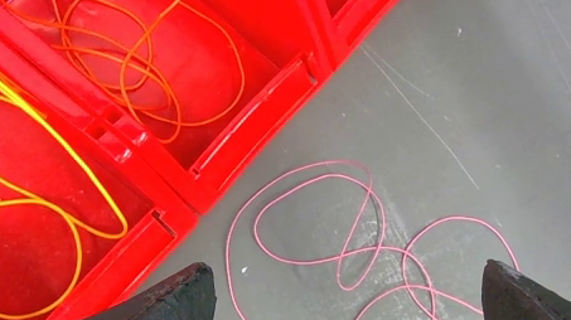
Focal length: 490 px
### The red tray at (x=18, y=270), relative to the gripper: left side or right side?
Left for the red tray at (x=18, y=270).

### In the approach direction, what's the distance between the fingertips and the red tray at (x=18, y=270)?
That'd be 2.6 inches.

